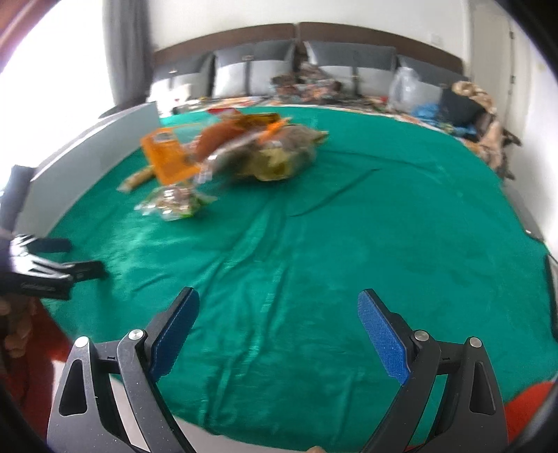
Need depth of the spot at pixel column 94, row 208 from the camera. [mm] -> It's roughly 246 millimetres from the lens.
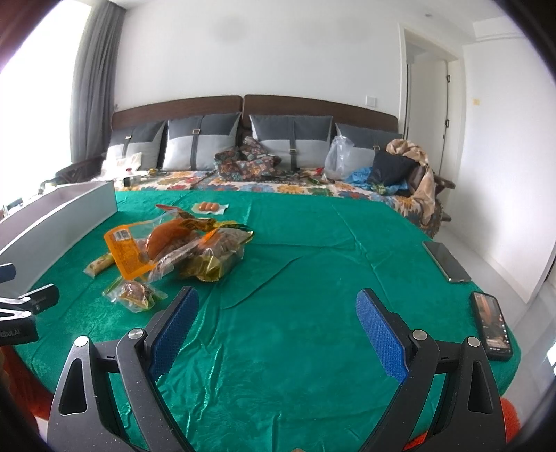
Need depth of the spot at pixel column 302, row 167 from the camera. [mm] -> It's roughly 1380 millimetres from the lens.
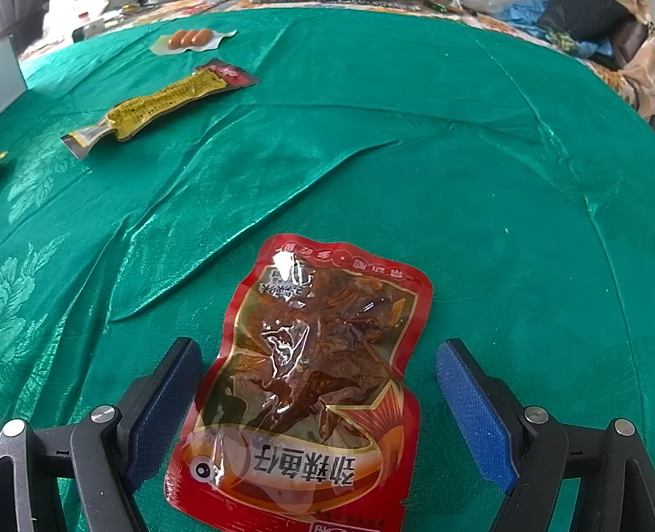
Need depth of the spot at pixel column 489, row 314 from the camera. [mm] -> It's roughly 131 millimetres from the lens.
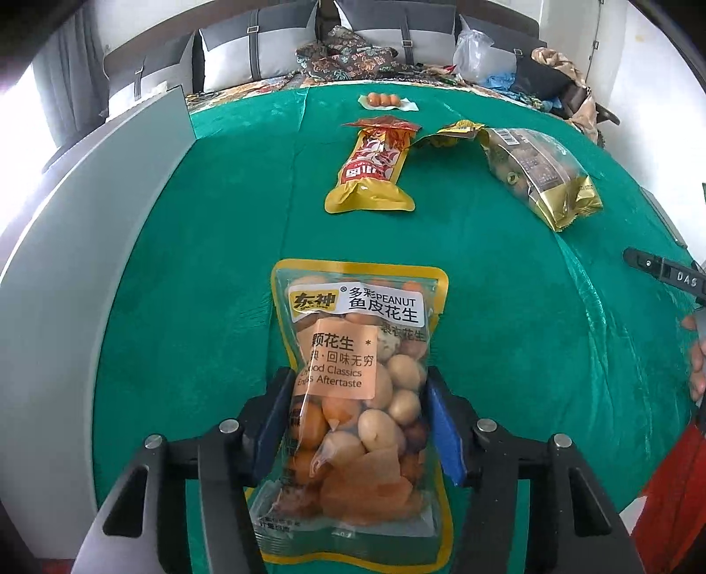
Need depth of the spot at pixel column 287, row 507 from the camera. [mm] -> It's roughly 75 millimetres from the lens.
